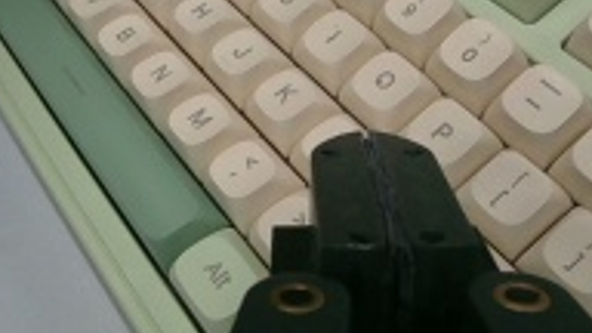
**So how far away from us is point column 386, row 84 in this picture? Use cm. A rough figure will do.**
It's about 15 cm away.

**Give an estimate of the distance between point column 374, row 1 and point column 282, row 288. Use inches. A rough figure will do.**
~4 in

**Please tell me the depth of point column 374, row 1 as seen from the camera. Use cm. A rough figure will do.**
Point column 374, row 1 sits about 17 cm away.

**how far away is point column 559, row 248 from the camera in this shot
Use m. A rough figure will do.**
Its depth is about 0.13 m.

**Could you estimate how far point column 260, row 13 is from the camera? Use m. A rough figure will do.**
Somewhere near 0.18 m.

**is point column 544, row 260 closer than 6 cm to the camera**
nope

